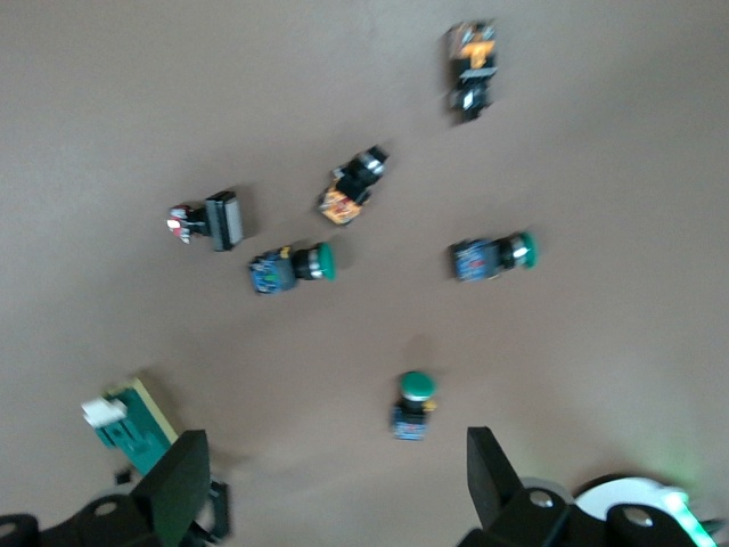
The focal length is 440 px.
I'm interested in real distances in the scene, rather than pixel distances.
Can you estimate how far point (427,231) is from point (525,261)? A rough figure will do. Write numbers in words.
Ten centimetres
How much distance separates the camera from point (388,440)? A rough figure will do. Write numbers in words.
Fifty-five centimetres
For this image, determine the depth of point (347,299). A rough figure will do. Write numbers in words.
Forty-seven centimetres
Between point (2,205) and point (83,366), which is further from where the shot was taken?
Point (83,366)
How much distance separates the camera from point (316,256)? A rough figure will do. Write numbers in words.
Forty-two centimetres
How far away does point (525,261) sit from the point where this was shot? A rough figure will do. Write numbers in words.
Forty-four centimetres
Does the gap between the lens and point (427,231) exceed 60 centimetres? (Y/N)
N
